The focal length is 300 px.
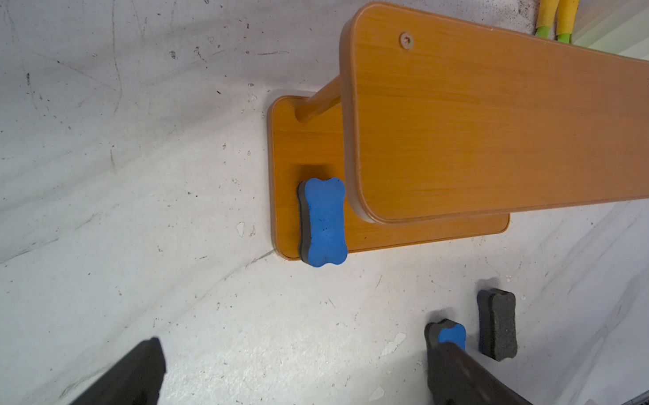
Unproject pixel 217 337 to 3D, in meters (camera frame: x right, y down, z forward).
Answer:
(-0.089, 0.104, 0.242)

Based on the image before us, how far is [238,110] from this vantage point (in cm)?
24.8

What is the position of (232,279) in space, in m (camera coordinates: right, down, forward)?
(-0.079, 0.060, 0.247)

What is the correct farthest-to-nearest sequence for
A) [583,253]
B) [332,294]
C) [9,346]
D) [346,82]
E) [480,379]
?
[583,253], [332,294], [9,346], [346,82], [480,379]

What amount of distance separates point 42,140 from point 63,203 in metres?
0.043

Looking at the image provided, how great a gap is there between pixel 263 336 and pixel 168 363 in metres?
0.076

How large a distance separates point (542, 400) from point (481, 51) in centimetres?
45.1

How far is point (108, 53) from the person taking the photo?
206 mm

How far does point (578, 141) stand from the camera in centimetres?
19.8

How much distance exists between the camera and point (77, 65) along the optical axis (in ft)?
0.649

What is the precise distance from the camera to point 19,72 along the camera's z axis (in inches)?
7.23

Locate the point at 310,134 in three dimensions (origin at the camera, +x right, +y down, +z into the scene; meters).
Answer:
(-0.014, -0.058, 0.268)

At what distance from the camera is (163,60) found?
0.729ft

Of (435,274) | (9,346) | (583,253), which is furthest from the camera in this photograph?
(583,253)

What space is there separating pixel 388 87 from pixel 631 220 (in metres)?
0.599

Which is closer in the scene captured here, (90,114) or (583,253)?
(90,114)

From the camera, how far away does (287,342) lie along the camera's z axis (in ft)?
0.882

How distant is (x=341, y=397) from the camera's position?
0.292 meters

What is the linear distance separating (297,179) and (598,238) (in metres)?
0.481

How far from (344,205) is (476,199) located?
0.134 metres

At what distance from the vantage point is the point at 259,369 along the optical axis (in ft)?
0.847

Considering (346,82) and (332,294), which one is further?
(332,294)

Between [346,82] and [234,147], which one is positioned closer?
[346,82]
